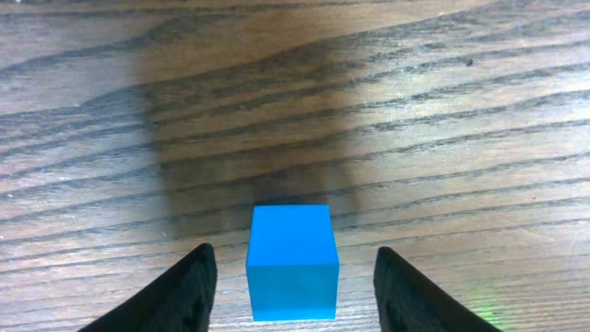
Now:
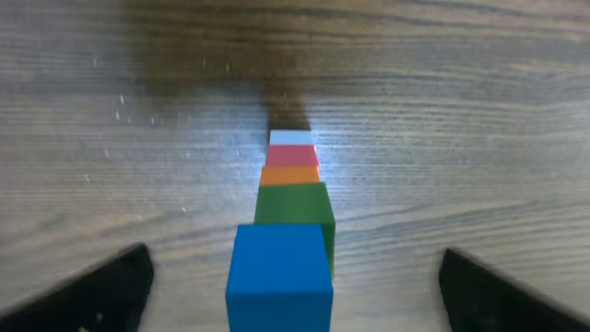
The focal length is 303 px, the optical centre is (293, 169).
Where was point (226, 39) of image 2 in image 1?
out of view
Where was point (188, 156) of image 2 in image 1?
out of view
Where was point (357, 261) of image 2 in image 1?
[86, 199]
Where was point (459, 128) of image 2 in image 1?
out of view
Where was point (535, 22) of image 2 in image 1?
out of view
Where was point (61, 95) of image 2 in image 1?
out of view
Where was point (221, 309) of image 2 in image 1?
out of view
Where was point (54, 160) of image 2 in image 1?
out of view
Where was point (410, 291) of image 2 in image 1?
hidden
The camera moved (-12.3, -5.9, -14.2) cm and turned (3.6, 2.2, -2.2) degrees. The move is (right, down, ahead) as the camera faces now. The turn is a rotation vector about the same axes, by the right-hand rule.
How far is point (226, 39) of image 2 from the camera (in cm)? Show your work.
Match in image 1: out of view, so can't triangulate
Estimated depth ≈ 16.4 cm
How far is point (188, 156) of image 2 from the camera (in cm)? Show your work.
Match in image 1: out of view, so can't triangulate
Estimated depth ≈ 19.3 cm
